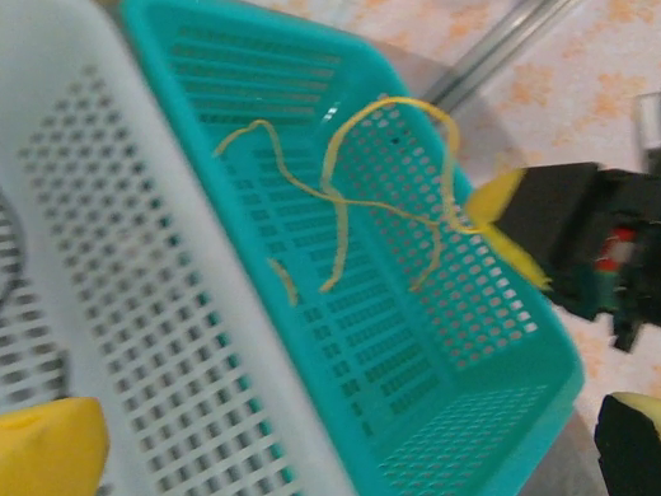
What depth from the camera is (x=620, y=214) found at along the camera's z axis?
0.654ft

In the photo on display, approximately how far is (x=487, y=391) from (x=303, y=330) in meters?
0.24

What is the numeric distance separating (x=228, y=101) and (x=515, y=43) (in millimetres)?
342

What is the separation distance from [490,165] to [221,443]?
1.603 ft

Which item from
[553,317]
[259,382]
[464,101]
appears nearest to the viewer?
[259,382]

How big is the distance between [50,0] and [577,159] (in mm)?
503

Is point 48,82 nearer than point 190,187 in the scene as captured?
No

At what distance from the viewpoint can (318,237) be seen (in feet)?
1.42

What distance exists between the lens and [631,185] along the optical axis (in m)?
0.20

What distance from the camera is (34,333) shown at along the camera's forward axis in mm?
256

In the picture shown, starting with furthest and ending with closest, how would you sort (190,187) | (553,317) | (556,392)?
1. (553,317)
2. (556,392)
3. (190,187)

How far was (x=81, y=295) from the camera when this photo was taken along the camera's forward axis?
266 mm

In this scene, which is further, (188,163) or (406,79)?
(406,79)

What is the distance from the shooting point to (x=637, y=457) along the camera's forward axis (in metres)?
0.08

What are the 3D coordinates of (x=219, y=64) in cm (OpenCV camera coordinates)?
(-8.1, -13.5, 36.4)

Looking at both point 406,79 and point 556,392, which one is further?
point 406,79

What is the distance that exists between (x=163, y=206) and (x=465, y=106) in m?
0.48

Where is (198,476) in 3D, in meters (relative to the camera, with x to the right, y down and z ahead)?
(-0.060, 0.104, 0.231)

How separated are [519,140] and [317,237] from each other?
29.7cm

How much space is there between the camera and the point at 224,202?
0.799 feet

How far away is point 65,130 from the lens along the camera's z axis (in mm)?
265

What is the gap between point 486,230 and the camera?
0.27m

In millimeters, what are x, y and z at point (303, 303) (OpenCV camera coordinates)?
(-20, 42, 382)
